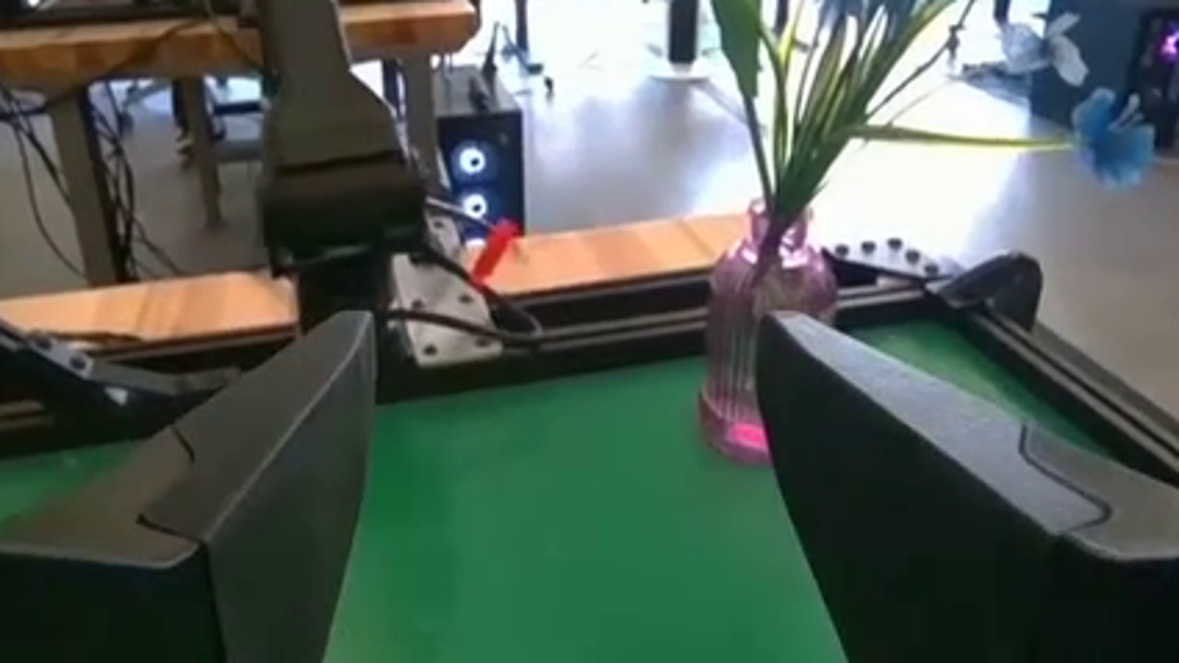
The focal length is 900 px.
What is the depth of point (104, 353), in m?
0.534
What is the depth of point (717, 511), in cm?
41.9
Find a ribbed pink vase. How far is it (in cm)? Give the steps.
Pixel: (789, 284)
Edges: (706, 440), (807, 215)
Apparent size = √((807 − 706)² + (440 − 215)²) = 247 px
True size ≈ 12.7 cm
Distance = focal length × true size ÷ apparent size = 900 × 12.7 ÷ 247 = 46.3 cm
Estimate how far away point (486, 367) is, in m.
0.509
